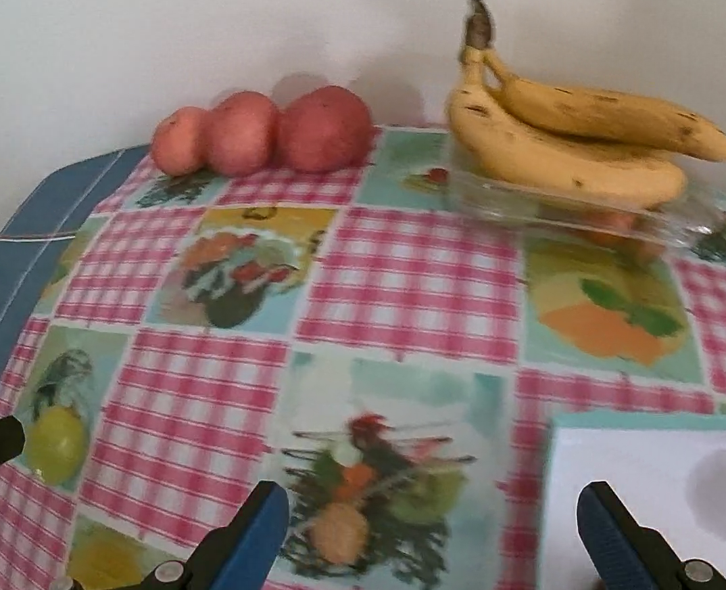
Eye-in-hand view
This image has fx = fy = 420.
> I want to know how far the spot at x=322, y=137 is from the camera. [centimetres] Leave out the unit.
29.7
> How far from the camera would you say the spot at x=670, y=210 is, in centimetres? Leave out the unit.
19.8
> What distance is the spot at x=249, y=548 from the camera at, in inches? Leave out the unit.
3.1
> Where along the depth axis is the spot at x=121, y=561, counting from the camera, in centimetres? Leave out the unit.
15.9
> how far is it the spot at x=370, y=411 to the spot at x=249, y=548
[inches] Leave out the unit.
4.7
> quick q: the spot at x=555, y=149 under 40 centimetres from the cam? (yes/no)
Yes.
